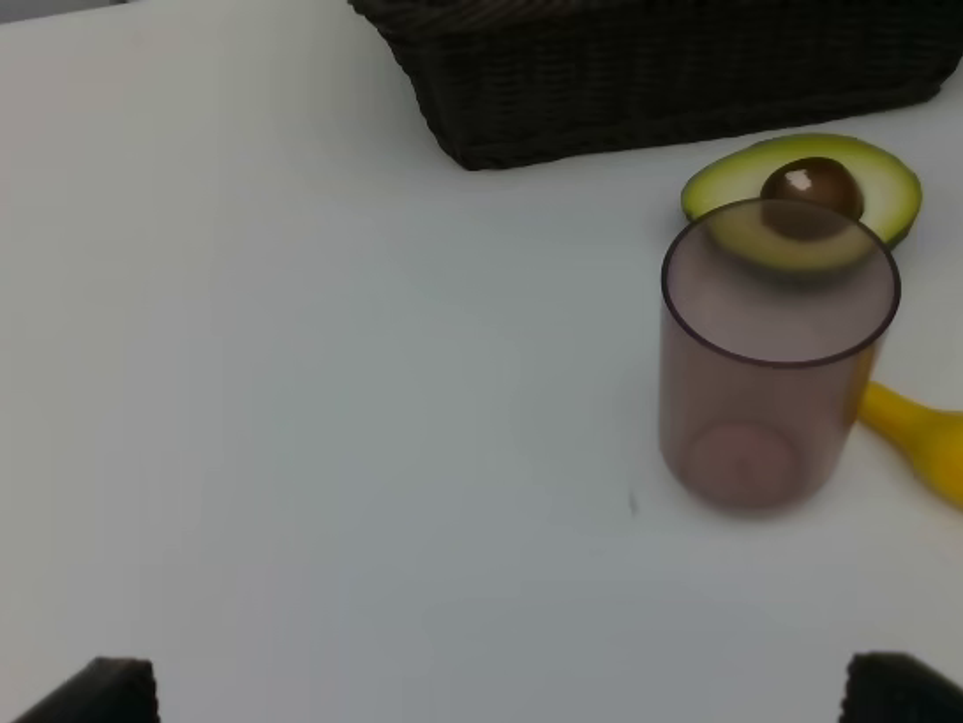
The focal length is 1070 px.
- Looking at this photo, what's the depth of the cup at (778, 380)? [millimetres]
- Approximately 302 millimetres.
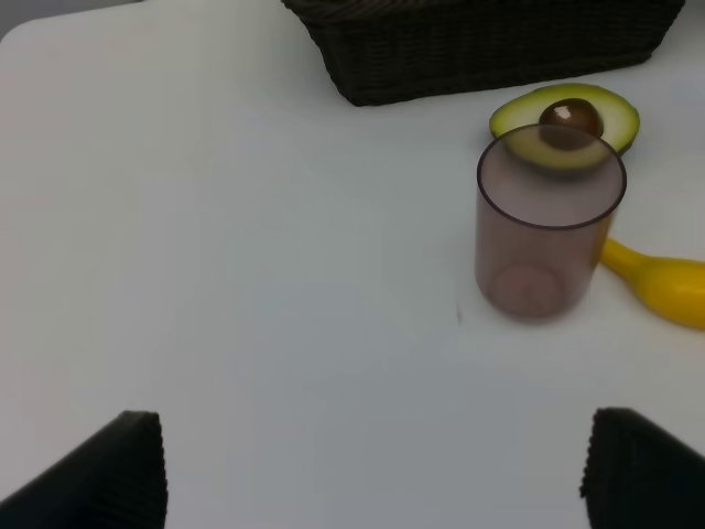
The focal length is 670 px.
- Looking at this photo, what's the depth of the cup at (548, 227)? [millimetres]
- Approximately 295 millimetres.
